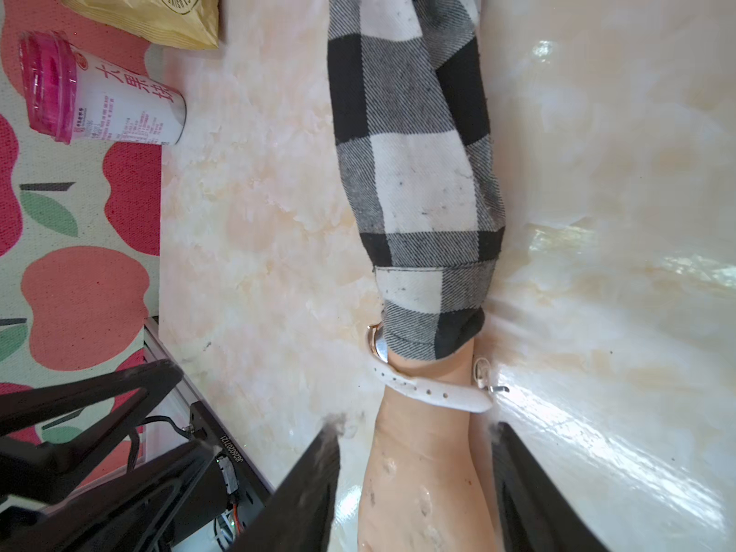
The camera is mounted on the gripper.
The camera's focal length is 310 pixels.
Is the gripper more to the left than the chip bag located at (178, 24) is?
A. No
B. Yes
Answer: A
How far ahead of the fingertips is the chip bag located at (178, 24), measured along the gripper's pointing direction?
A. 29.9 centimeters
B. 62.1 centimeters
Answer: A
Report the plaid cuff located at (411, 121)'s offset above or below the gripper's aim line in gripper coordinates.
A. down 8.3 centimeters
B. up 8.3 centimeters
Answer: B
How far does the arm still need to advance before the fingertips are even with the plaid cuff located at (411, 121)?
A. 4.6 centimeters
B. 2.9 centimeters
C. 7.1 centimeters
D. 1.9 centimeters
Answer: C
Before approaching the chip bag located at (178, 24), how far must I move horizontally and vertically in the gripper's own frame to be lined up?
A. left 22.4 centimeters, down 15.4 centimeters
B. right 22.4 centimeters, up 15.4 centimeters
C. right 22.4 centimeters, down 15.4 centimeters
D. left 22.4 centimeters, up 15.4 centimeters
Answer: D
